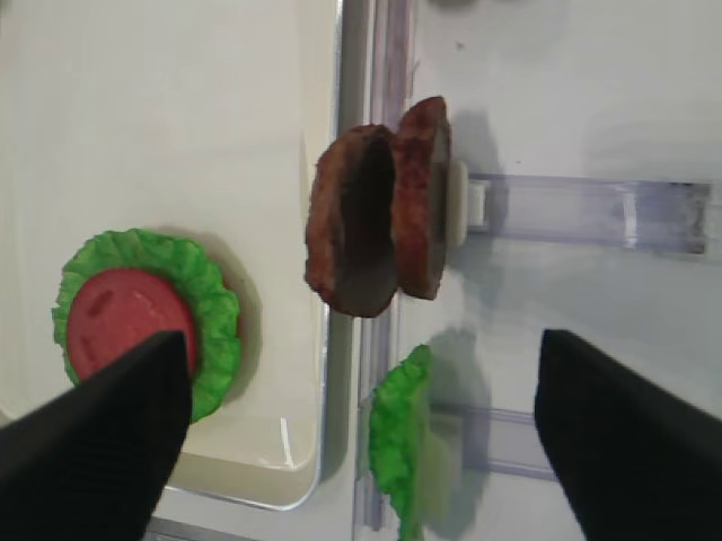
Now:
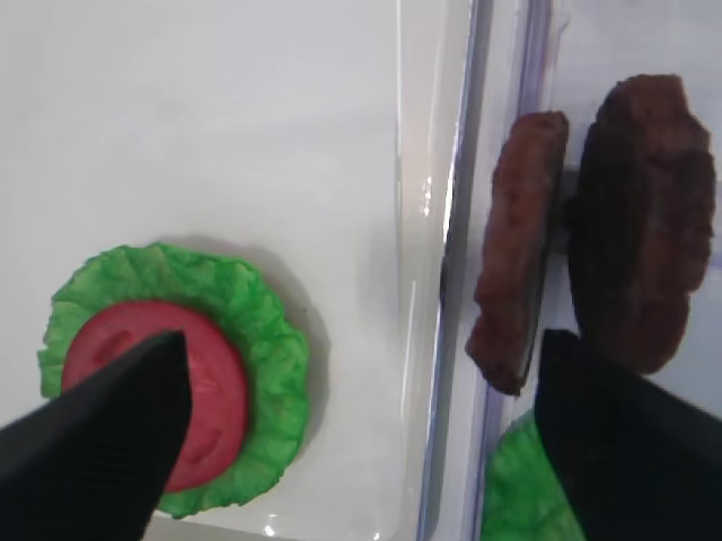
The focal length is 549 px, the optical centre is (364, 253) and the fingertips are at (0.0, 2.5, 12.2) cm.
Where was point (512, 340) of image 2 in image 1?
[325, 266]
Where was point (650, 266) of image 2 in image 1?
[396, 213]
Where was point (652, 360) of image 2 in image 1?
[416, 280]
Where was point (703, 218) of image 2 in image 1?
[419, 177]
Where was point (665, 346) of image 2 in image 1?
[419, 269]
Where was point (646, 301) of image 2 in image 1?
[399, 236]
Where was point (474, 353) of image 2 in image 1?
[306, 278]
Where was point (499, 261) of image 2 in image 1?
[314, 213]
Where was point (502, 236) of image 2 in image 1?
[316, 197]
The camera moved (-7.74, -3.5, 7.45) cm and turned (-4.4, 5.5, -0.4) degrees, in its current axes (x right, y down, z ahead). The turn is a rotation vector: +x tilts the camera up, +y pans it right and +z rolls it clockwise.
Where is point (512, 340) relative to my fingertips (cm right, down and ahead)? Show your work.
Same point in image 1: (325, 266)
Lens distortion: small
Corrected for the turn = (325, 266) rotated by (4.4, -5.5, 0.4) degrees = (271, 223)
Parallax in x = 271 - 512 = -241 px
Pixels from centre = 271 - 364 = -93 px
Depth = (focal length × move right - pixels from centre × move ahead) / parallax = (549 × (-7.74) - (-93) × 7.45) / (-241) = (-4249.26 - (-692.85)) / (-241) = -3556.41 / (-241) = 14.8 cm
Right of the camera = (x - centre x) × depth / focal length = (512 - 364) × 14.8 / 549 = 4.0 cm
Down from the camera = (y - centre y) × depth / focal length = (340 - 253) × 14.8 / 549 = 2.3 cm
From the fingertips = (right, down, depth) - fingertips = (4.0, 2.3, 14.8) - (0.0, 2.5, 12.2) = (4.0, -0.2, 2.6) cm
Would closing now pinch that exact spot? no
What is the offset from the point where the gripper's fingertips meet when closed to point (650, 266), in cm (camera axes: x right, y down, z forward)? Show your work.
Same point in image 1: (396, 213)
Lens distortion: small
Corrected for the turn = (396, 213) rotated by (4.4, -5.5, 0.4) degrees = (344, 170)
Parallax in x = 344 - 650 = -306 px
Pixels from centre = 344 - 364 = -20 px
Depth = (focal length × move right - pixels from centre × move ahead) / parallax = (549 × (-7.74) - (-20) × 7.45) / (-306) = (-4249.26 - (-149)) / (-306) = -4100.26 / (-306) = 13.4 cm
Right of the camera = (x - centre x) × depth / focal length = (650 - 364) × 13.4 / 549 = 7.0 cm
Down from the camera = (y - centre y) × depth / focal length = (266 - 253) × 13.4 / 549 = 0.3 cm
From the fingertips = (right, down, depth) - fingertips = (7.0, 0.3, 13.4) - (0.0, 2.5, 12.2) = (7.0, -2.2, 1.2) cm
Would closing now pinch that exact spot? no
